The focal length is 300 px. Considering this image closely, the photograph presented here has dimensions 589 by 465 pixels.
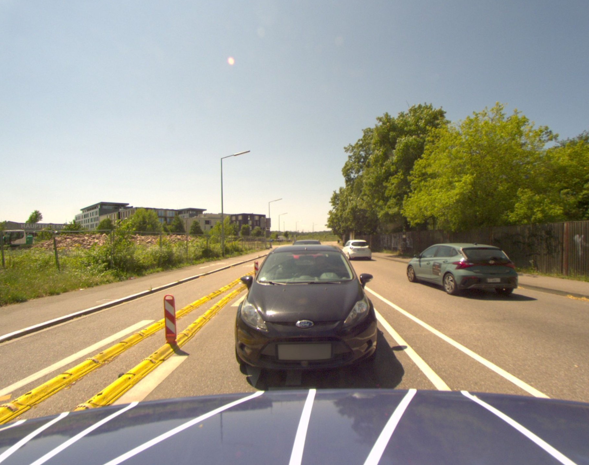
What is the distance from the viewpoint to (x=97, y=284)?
10644 millimetres

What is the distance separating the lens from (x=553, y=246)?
1077cm

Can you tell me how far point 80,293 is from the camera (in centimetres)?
981

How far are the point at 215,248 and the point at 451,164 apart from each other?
61.9 feet

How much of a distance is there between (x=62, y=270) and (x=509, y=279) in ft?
53.3

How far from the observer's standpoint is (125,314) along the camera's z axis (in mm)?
7242

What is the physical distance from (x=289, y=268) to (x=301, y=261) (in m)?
0.66

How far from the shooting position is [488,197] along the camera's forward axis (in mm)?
14878

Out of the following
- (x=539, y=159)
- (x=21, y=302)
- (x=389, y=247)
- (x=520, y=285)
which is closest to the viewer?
(x=520, y=285)

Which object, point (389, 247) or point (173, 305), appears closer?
point (173, 305)

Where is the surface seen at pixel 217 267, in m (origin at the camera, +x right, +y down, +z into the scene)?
(-4.60, 2.13, 18.29)

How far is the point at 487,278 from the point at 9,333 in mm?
9776

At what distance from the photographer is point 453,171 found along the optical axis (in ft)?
47.5

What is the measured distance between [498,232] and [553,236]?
2967 mm

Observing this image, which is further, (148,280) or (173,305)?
(148,280)

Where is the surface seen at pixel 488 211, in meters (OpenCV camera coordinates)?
(8.99, -0.95, 13.10)

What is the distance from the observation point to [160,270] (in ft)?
49.1

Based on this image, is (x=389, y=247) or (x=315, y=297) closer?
(x=315, y=297)

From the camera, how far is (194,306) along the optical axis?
7.83 m

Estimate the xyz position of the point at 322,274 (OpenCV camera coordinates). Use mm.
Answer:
(468, 685, 4763)

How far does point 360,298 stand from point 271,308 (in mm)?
1337

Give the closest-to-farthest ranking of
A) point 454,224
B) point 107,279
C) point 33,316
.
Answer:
point 33,316 < point 107,279 < point 454,224

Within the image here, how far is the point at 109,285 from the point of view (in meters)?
11.0
